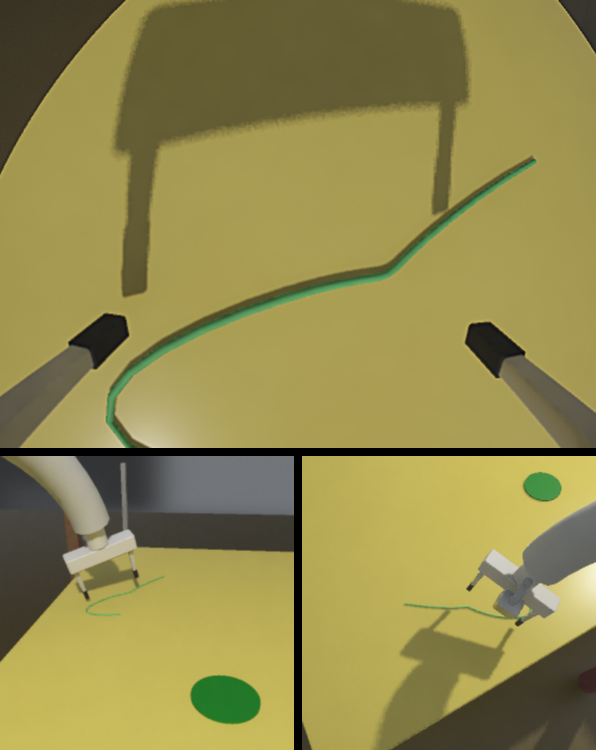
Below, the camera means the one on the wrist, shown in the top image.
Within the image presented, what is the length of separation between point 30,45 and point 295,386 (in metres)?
1.163

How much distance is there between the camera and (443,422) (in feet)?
0.447

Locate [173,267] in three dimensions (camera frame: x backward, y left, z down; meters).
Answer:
(-0.106, 0.044, 0.015)

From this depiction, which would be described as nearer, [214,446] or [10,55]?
[214,446]

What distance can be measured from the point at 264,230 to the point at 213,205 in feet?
0.067

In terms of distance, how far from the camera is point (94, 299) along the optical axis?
9.7cm

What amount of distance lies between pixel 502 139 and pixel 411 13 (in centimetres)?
8.6

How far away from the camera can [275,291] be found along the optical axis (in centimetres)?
11.5

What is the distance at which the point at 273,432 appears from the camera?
113mm

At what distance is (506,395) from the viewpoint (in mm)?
151

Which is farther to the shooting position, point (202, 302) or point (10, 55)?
point (10, 55)

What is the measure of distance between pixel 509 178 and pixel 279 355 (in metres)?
0.148

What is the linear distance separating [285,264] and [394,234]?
4.8cm

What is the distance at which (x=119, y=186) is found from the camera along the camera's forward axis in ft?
0.332

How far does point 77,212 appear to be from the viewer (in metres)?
0.097

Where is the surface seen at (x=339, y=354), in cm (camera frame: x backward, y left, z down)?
(-12.1, -1.7, 5.3)

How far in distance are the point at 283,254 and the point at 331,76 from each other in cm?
7.6

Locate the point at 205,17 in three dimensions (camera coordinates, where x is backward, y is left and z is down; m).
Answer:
(-0.111, 0.039, -0.086)

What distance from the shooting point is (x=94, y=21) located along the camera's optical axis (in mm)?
695

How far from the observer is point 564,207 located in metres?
0.170
